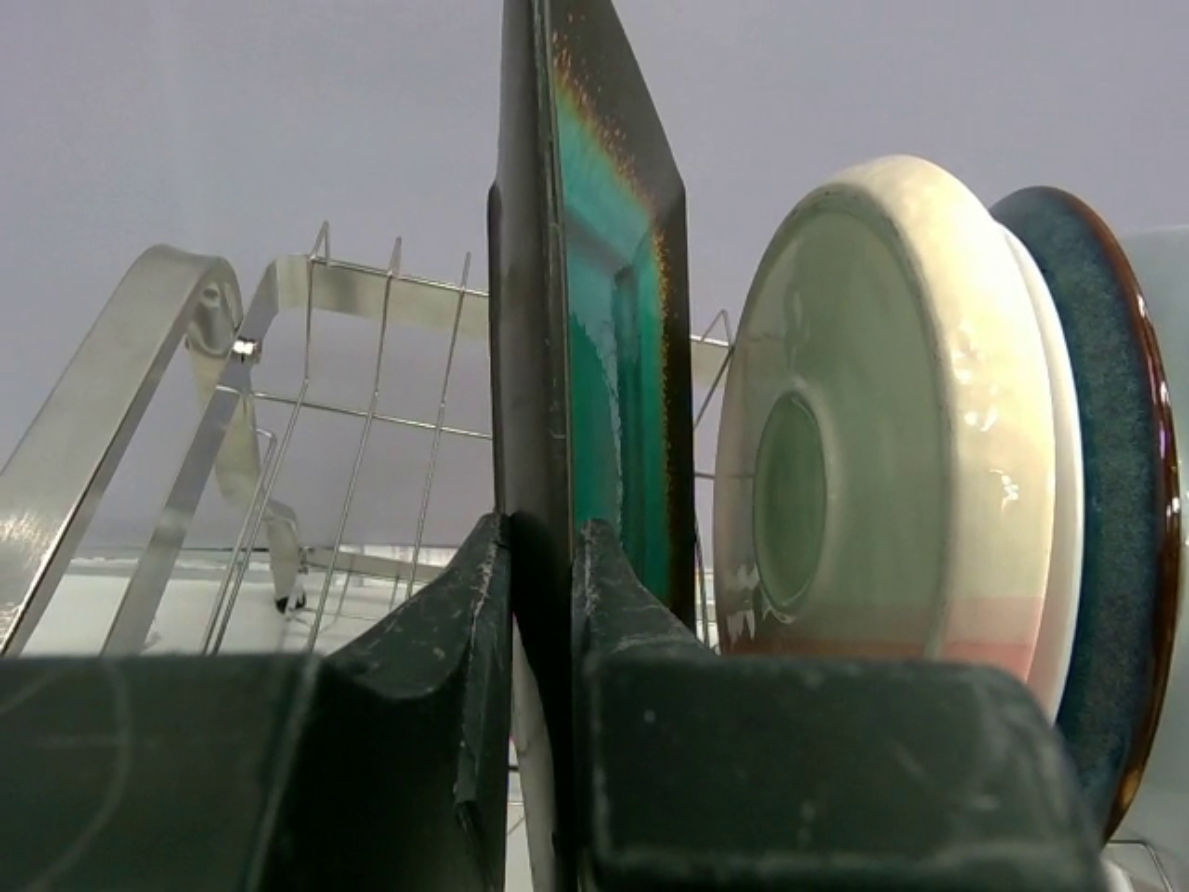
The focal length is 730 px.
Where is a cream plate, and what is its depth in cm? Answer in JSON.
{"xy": [885, 472], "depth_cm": 18.1}
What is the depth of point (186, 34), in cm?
30.7
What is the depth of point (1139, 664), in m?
0.151
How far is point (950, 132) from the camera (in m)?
0.379
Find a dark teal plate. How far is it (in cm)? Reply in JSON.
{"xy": [1108, 716], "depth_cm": 15.5}
